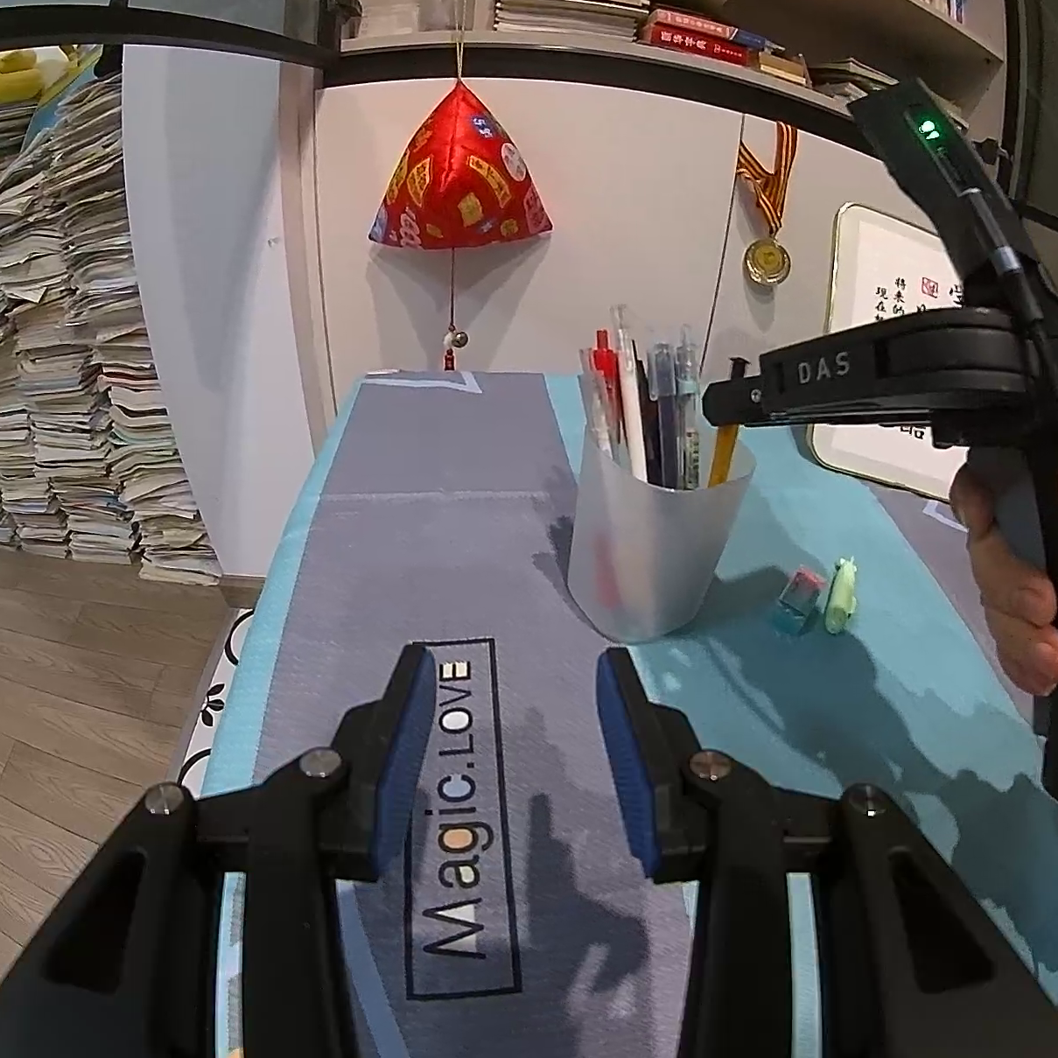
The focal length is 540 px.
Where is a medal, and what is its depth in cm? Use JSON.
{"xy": [765, 261], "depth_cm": 59.2}
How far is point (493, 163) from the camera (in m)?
0.441
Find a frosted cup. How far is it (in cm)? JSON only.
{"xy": [648, 545], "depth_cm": 21.7}
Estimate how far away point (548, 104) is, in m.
0.480
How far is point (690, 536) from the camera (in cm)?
21.5
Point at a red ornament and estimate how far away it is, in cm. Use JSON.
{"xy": [458, 190], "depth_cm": 41.8}
